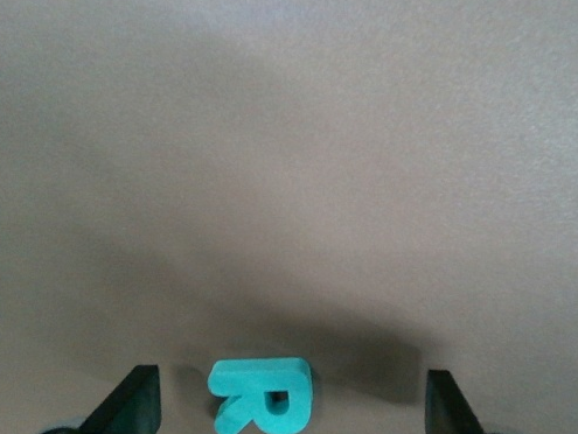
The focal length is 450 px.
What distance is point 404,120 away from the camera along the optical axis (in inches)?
5.20

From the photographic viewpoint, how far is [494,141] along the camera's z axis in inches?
5.11

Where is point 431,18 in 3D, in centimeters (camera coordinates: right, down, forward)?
(4.0, -5.6, 12.5)

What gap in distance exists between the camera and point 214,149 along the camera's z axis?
141 mm

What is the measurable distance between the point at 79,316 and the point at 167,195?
0.06 meters

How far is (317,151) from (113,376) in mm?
107

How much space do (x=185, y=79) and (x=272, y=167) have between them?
0.04 metres

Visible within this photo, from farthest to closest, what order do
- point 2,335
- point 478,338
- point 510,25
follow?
point 2,335, point 478,338, point 510,25

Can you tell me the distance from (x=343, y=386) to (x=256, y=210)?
6.7 cm

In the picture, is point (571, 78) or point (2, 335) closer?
point (571, 78)

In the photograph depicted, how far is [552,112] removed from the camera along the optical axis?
0.413ft

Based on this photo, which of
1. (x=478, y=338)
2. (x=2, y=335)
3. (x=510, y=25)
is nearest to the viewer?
(x=510, y=25)

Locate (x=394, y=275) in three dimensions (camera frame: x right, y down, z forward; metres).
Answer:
(0.034, 0.019, 0.143)

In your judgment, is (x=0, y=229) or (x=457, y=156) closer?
(x=457, y=156)

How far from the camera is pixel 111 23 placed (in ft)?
0.45

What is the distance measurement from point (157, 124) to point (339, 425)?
4.64 inches

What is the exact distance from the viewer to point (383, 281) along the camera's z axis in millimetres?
143

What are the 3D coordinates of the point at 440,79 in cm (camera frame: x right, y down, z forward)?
(4.4, -4.0, 12.8)

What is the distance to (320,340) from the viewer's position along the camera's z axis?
15.0 centimetres

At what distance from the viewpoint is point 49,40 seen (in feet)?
0.46

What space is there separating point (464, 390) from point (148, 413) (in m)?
0.10

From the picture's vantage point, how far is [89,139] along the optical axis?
0.480 feet

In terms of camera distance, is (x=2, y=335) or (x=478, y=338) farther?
(x=2, y=335)
